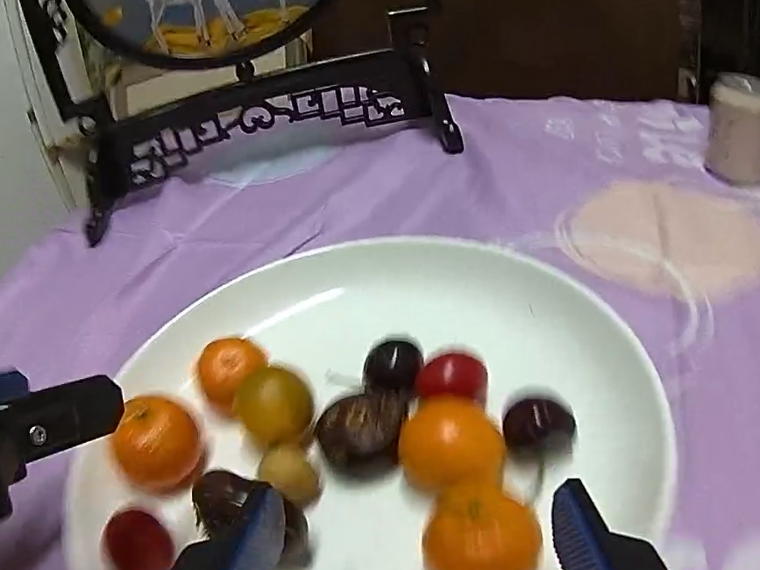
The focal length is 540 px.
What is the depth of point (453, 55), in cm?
104.7
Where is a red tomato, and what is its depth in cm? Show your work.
Pixel: (455, 373)
Edge pixels: (418, 372), (486, 379)
Size in pixels = √((486 − 418)² + (379 − 372)²) = 68 px
Real size ≈ 2.9 cm
Distance = focal length × real size / size in pixels = 540 × 2.9 / 68 = 23.0 cm
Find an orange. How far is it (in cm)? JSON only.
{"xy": [479, 535], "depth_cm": 16.0}
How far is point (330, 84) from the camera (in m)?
0.492
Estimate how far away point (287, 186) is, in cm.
48.0
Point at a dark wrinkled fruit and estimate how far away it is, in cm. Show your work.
Pixel: (358, 432)
Edge pixels: (350, 475), (368, 392)
Size in pixels = √((368 − 350)² + (475 − 392)²) = 85 px
Real size ≈ 3.5 cm
Distance = focal length × real size / size in pixels = 540 × 3.5 / 85 = 22.2 cm
